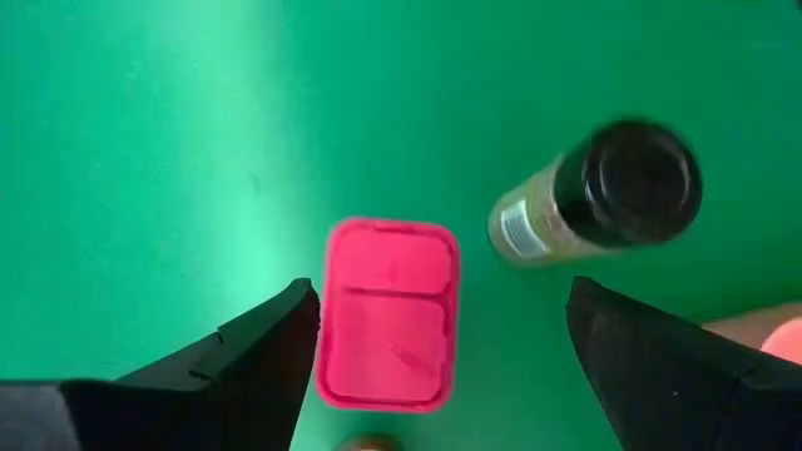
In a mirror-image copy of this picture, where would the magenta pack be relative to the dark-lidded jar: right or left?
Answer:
Right.
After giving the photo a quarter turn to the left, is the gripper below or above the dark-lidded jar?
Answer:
Below.
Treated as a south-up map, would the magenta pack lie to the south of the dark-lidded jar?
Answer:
No.
